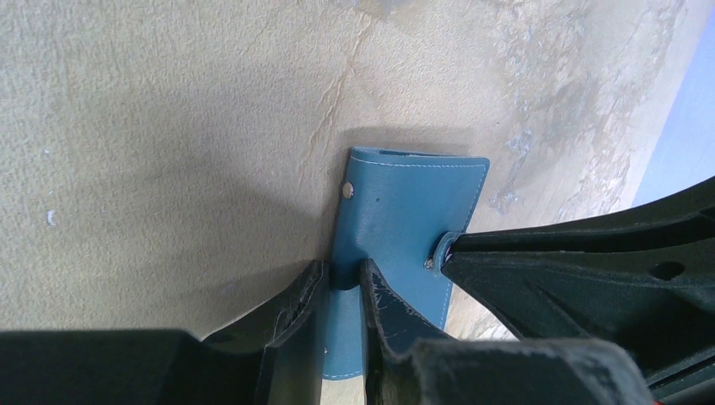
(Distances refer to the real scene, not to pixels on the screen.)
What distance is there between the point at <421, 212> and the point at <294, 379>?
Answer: Approximately 9.8 cm.
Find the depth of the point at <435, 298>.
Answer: Approximately 18.9 cm.
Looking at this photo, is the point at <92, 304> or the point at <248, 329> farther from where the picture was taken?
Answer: The point at <92, 304>.
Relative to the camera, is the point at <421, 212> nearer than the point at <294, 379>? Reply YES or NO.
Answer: NO.
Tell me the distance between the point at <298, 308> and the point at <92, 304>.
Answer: Approximately 6.1 cm.
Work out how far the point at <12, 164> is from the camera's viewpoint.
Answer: Approximately 8.0 cm.
